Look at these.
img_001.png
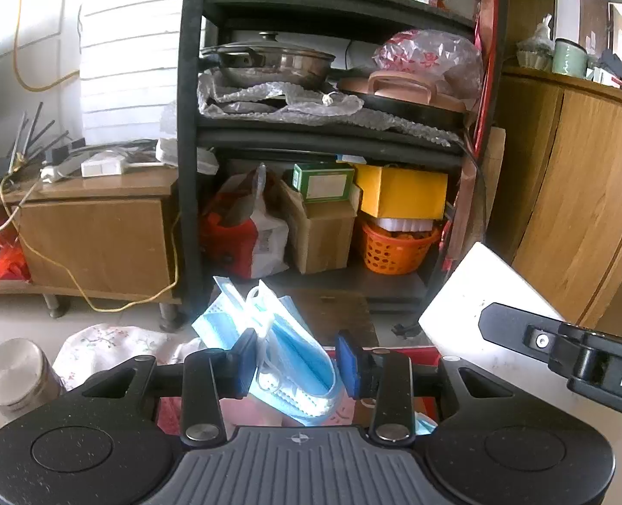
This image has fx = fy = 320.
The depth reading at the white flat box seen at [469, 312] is 5.7 inches.
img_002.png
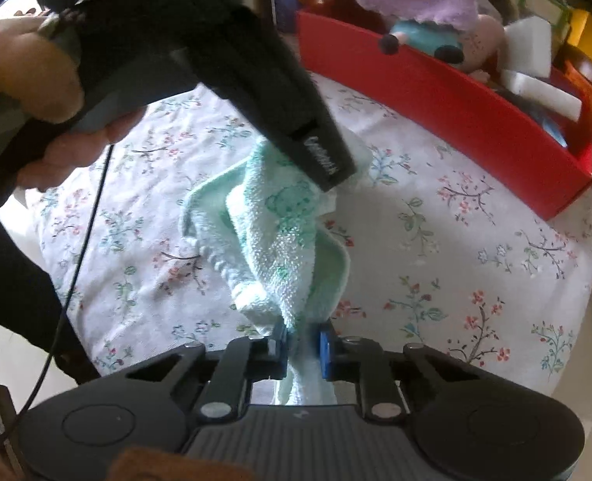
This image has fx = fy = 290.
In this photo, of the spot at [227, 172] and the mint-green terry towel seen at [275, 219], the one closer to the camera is the mint-green terry towel seen at [275, 219].
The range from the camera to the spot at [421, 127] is 8.7 inches.
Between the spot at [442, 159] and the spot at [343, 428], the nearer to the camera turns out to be the spot at [343, 428].
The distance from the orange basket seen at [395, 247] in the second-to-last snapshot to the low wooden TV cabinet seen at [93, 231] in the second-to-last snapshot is 27.3 inches.
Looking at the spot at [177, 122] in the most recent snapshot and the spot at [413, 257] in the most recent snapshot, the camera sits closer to the spot at [413, 257] in the most recent snapshot.
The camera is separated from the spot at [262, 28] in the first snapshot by 27.1 inches.
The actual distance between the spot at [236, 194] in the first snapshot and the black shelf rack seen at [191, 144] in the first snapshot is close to 9.2 inches.
